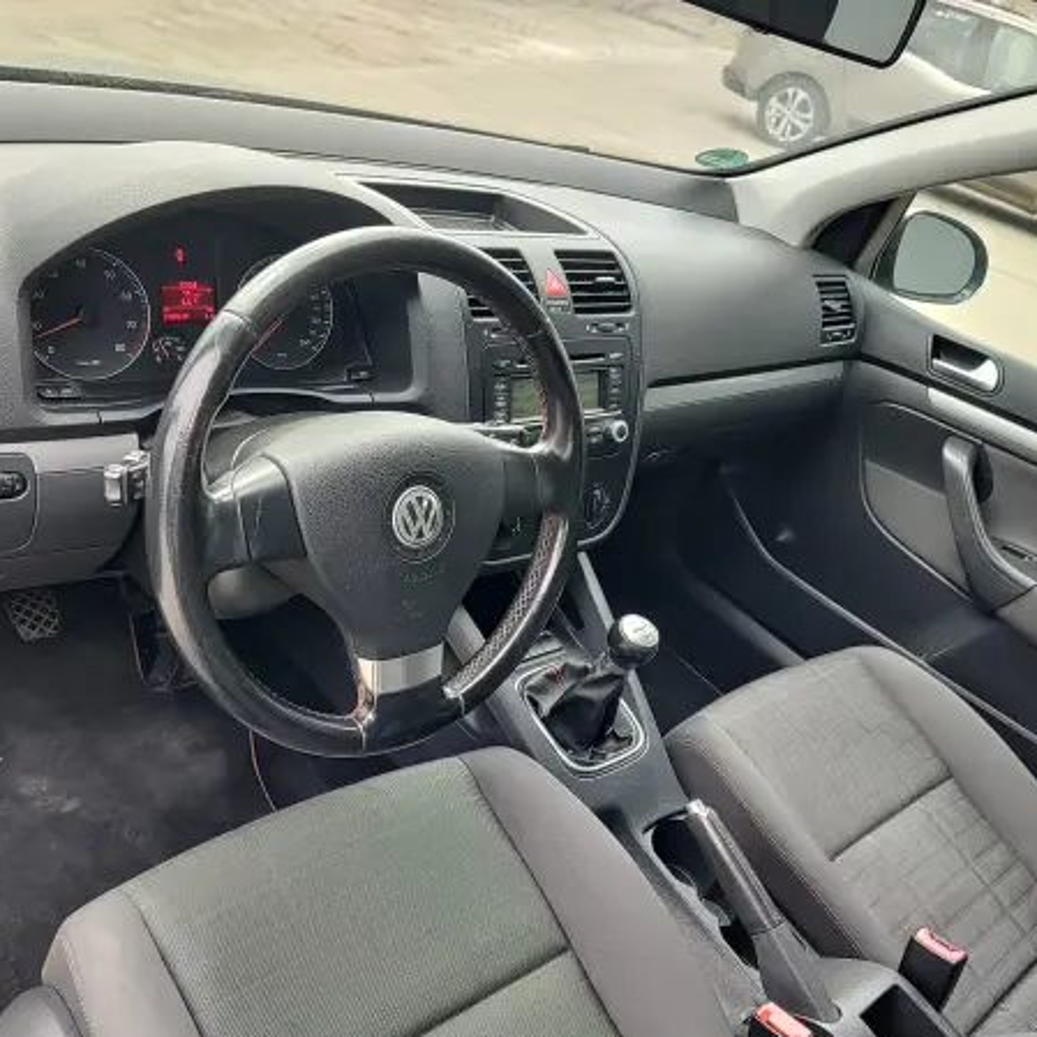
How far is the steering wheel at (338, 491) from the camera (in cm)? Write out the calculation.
Opposite edges: (364, 228), (364, 757)
Physical size ≈ 38.3 cm
Size in the image = 757 − 228 = 529 px
Focal length ≈ 980 px
Distance from the camera = focal length × physical size ÷ size in the image = 980 × 38.3 ÷ 529 = 71.0 cm
